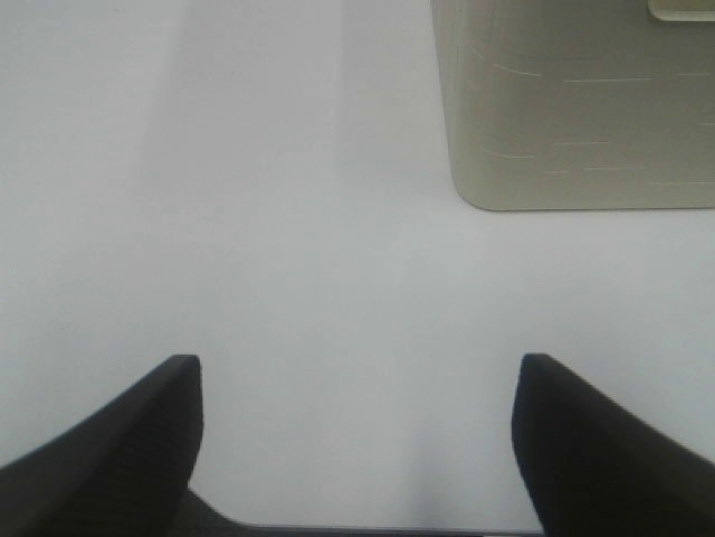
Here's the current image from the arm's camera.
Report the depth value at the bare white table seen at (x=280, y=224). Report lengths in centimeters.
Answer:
40.4 cm
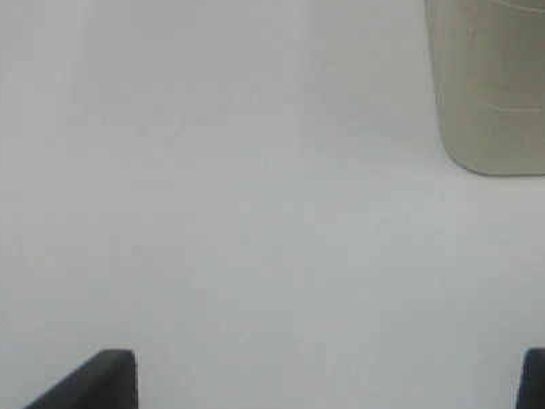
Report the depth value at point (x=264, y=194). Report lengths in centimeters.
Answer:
40.4 cm
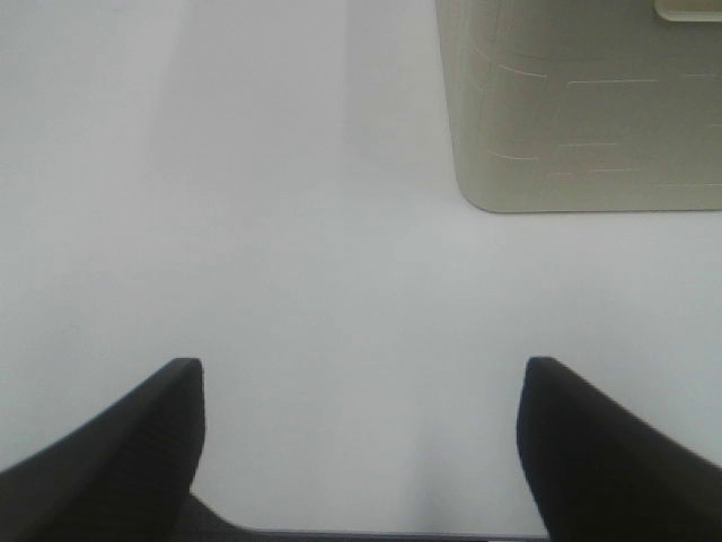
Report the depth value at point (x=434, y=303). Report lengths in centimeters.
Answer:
36.8 cm
